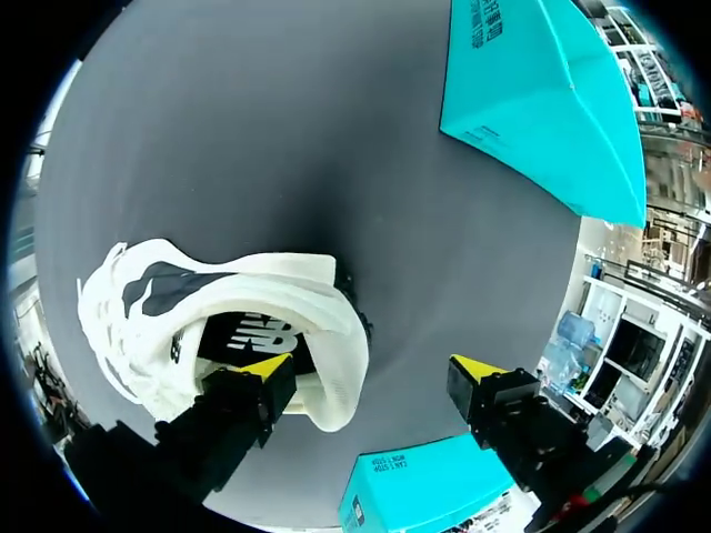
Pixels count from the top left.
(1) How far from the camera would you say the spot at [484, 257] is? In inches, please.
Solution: Roughly 9.1in from the viewpoint.
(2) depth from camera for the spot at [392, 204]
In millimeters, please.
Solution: Estimated at 190mm.
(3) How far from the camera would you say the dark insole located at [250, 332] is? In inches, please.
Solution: I'd estimate 5.8in.
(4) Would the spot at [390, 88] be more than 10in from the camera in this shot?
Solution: no
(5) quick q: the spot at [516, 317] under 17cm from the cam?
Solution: no
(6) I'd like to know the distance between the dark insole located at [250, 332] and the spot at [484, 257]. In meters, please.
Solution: About 0.232m apart.
